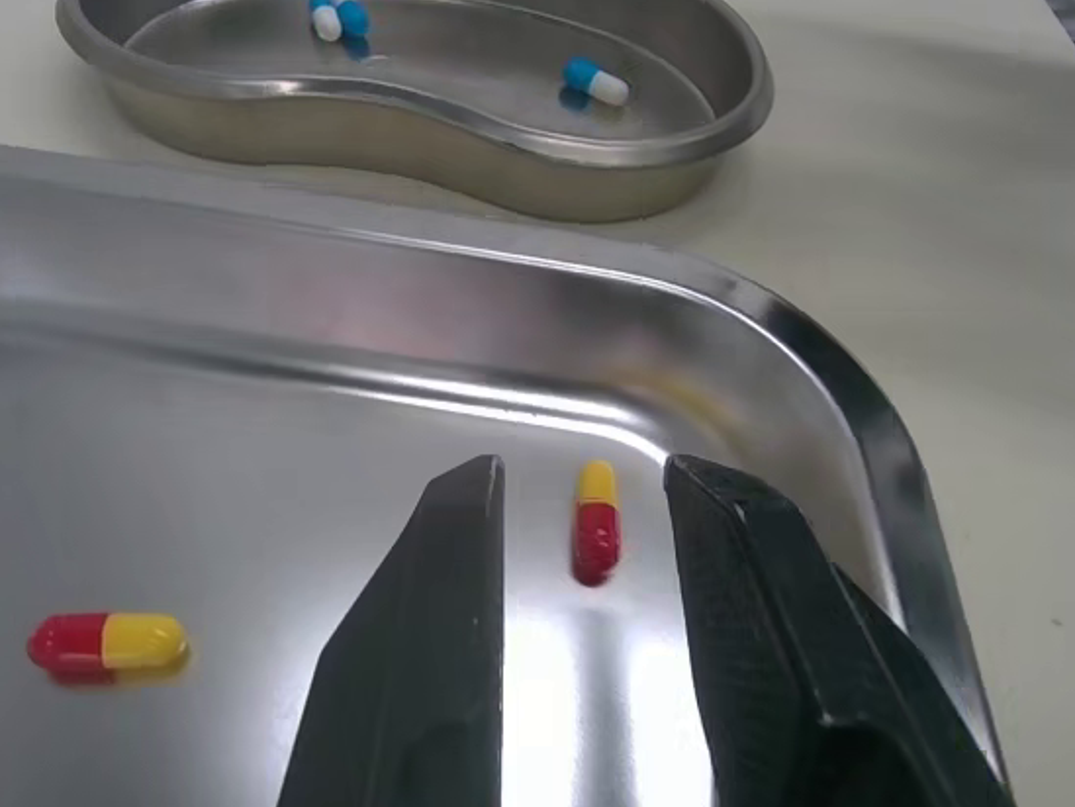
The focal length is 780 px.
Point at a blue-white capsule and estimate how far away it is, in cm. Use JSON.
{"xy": [584, 77], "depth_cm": 22.0}
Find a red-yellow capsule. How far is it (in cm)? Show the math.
Location: (598, 518)
Edge pixels: (595, 585), (599, 461)
Size in pixels = sqrt((599 - 595)^2 + (585 - 461)^2) = 124 px
Physical size: about 2.2 cm
Depth = focal length * physical size / size in pixels = 780 * 2.2 / 124 = 13.8 cm
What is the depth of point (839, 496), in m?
0.12
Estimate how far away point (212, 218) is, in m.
0.14
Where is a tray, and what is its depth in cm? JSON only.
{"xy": [192, 28], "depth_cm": 20.9}
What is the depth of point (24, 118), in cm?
18.7
